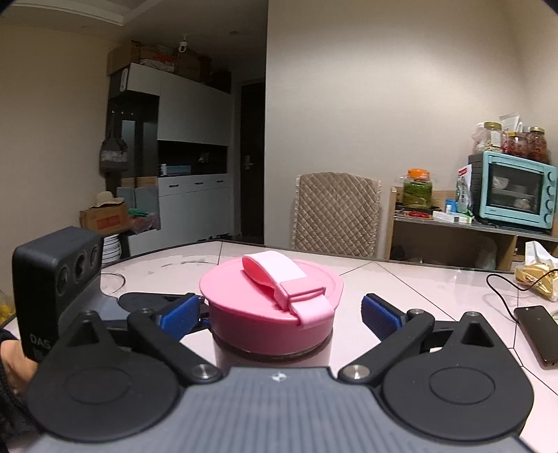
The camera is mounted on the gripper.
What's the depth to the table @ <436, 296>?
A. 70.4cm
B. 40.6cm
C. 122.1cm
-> B
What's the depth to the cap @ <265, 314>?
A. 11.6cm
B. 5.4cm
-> A
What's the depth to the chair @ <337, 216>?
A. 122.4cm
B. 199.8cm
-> A
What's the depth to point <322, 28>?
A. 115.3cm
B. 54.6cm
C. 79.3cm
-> A
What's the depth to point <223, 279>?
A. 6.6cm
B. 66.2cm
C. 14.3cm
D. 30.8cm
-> C
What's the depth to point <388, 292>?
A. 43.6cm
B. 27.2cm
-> A
